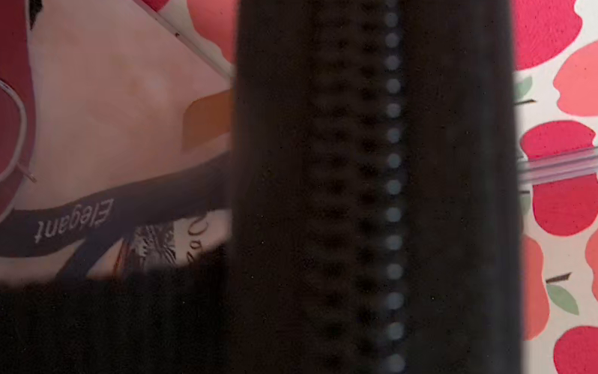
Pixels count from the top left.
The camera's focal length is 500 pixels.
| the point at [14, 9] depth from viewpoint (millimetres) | 432 |
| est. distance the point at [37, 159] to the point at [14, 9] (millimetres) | 113 |
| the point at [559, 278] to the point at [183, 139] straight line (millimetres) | 679 |
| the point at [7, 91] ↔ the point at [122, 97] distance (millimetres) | 158 |
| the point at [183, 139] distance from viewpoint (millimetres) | 615 |
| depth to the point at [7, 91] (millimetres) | 397 |
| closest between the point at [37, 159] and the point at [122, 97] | point at [37, 159] |
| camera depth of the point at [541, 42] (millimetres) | 663 |
